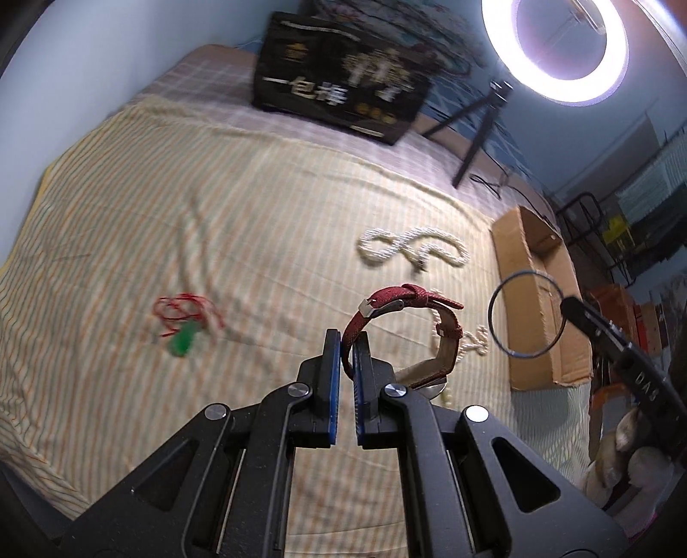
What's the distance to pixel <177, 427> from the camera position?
14 centimetres
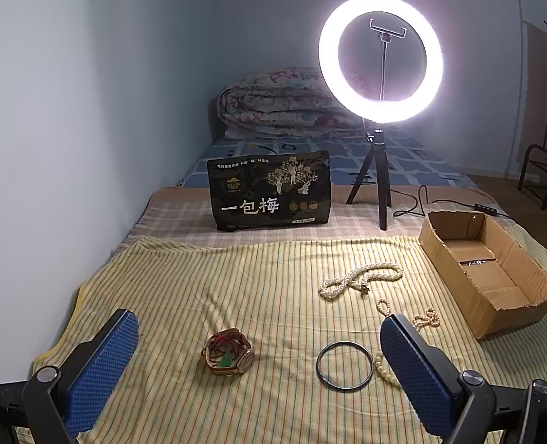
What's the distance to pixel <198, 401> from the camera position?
27 centimetres
